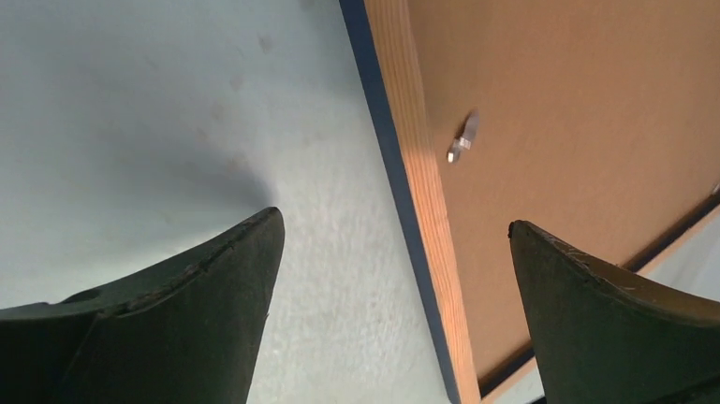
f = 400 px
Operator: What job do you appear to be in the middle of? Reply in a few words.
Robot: Apparently handling a framed panel
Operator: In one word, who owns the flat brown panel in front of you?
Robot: Unknown
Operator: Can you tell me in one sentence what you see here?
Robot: Two dark gripper fingers are above a pale surface, where a flat brown panel with a light wood-coloured and dark edge lies, with a small shiny metal piece on it.
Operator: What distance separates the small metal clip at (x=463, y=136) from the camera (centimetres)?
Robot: It's 17.6 cm away.
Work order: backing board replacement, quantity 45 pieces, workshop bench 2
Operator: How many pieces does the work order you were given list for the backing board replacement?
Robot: The work order lists 45 pieces.
